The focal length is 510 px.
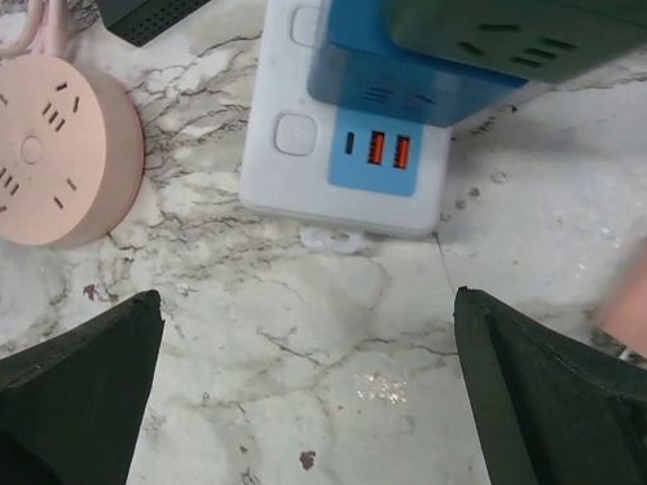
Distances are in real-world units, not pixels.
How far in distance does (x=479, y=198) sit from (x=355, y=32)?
0.360 ft

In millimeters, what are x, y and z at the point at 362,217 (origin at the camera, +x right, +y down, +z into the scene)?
(15, -9, 193)

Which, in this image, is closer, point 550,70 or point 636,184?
point 550,70

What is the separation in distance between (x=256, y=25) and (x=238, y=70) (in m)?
0.03

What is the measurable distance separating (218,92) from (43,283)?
0.507ft

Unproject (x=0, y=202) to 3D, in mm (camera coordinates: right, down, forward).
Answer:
(-174, -22, 273)

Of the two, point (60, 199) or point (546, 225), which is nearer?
point (546, 225)

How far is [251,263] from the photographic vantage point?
0.827ft

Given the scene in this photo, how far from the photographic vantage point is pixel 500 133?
0.21 metres

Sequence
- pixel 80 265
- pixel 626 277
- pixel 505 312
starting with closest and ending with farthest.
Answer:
1. pixel 505 312
2. pixel 626 277
3. pixel 80 265

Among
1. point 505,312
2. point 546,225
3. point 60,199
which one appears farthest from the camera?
point 60,199

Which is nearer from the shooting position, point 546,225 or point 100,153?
point 546,225

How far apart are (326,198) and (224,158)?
90 millimetres

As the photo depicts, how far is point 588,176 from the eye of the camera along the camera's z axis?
202mm

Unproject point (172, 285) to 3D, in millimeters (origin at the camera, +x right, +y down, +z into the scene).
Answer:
(-79, 22, 268)

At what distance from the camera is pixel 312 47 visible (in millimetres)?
191

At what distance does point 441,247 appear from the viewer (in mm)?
221

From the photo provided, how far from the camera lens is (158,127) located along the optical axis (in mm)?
275

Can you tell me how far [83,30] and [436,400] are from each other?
0.28m

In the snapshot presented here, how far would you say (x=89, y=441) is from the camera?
0.10 metres

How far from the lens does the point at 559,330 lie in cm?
20.3

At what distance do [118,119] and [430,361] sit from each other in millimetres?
194

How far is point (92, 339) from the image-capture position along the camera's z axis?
107 mm
